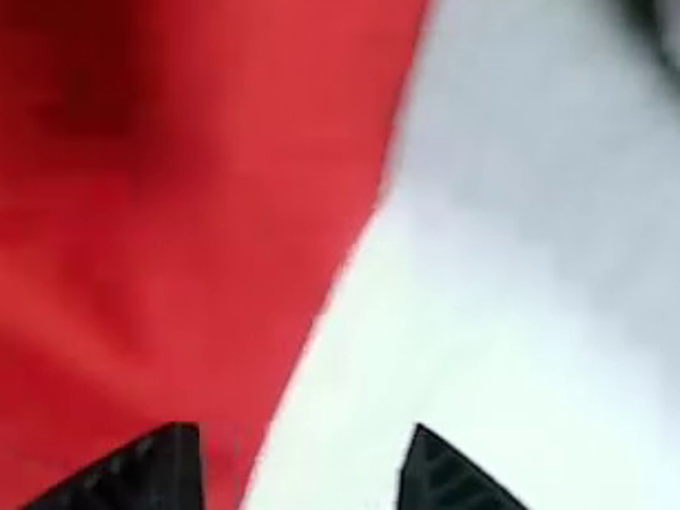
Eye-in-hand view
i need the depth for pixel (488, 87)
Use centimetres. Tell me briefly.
The depth of pixel (488, 87) is 21.4 cm.

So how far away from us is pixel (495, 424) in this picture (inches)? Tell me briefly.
The camera sees pixel (495, 424) at a depth of 8.8 in.

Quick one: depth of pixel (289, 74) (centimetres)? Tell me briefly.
The range from the camera to pixel (289, 74) is 19.5 cm.

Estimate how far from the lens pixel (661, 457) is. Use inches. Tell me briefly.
The camera sees pixel (661, 457) at a depth of 9.3 in.

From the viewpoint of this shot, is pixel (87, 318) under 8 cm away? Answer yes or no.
no

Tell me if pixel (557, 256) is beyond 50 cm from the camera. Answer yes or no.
no

